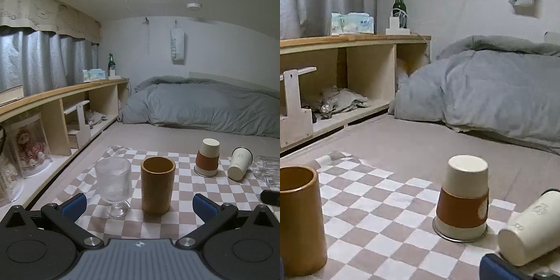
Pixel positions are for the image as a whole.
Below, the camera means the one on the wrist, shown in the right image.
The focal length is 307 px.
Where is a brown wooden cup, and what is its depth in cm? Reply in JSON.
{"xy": [293, 218], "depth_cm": 32.0}
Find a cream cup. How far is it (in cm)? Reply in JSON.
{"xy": [539, 226], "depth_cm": 34.6}
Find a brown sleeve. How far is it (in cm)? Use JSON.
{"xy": [462, 202], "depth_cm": 39.9}
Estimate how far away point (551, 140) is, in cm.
90.7
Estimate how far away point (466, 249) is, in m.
0.401
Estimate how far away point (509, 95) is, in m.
0.967
